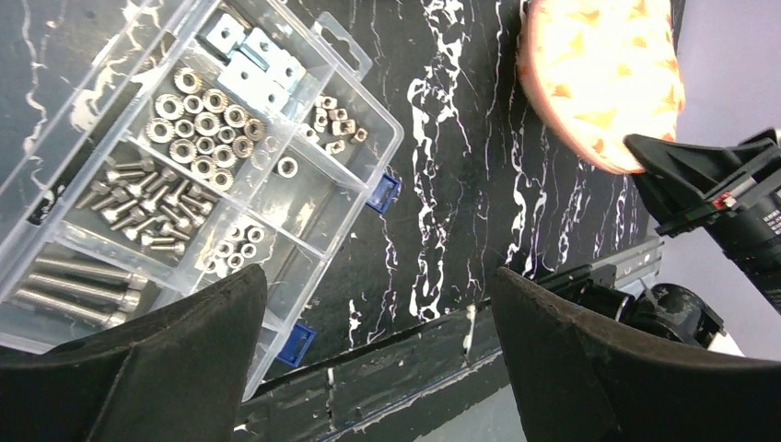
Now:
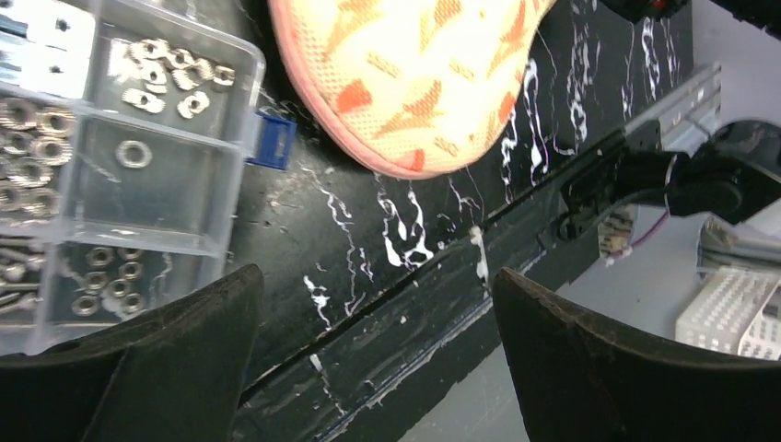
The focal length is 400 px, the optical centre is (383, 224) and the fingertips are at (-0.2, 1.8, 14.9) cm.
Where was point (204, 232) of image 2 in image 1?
[305, 239]
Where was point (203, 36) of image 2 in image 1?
[367, 106]
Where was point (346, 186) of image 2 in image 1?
[402, 240]
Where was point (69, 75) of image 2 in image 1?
[276, 103]
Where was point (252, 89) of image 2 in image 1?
[385, 152]
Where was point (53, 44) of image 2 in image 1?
[278, 81]
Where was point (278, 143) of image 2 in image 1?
[384, 194]
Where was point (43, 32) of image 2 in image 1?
[276, 73]
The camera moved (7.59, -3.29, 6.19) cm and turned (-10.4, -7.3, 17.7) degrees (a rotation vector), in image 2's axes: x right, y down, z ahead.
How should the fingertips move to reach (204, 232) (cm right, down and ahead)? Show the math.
Same point in image 1: (305, 239)
Lens distortion: small
With the camera's turn undone = (305, 239) rotated by (10.4, 7.3, -17.7) degrees = (353, 182)
Shift in x = 353 - 204 = 149 px
Pixels from centre = 353 - 383 = -30 px
Depth = (focal length * move right - pixels from centre * move ahead) / shift = (400 * 7.59 - (-30) * 6.19) / 149 = (3036 - (-185.7)) / 149 = 3221.7 / 149 = 21.6 cm
Right of the camera = (x - centre x) * depth / focal length = (204 - 383) * 21.6 / 400 = -9.7 cm
Down from the camera = (y - centre y) * depth / focal length = (232 - 224) * 21.6 / 400 = 0.4 cm
Offset = (right, down, depth) - fingertips = (-9.7, 0.4, 21.6) - (-0.2, 1.8, 14.9) = (-9.5, -1.4, 6.7) cm
Between the fingers? no
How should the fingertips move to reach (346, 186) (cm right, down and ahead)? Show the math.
Same point in image 1: (402, 240)
Lens distortion: small
With the camera's turn undone = (402, 240) rotated by (10.4, 7.3, -17.7) degrees = (446, 153)
Shift in x = 446 - 346 = 100 px
Pixels from centre = 446 - 383 = 63 px
Depth = (focal length * move right - pixels from centre * move ahead) / shift = (400 * 7.59 - 63 * 6.19) / 100 = (3036 - 389.97) / 100 = 2646.03 / 100 = 26.5 cm
Right of the camera = (x - centre x) * depth / focal length = (346 - 383) * 26.5 / 400 = -2.5 cm
Down from the camera = (y - centre y) * depth / focal length = (186 - 224) * 26.5 / 400 = -2.5 cm
Offset = (right, down, depth) - fingertips = (-2.5, -2.5, 26.5) - (-0.2, 1.8, 14.9) = (-2.3, -4.3, 11.6) cm
Between the fingers? no
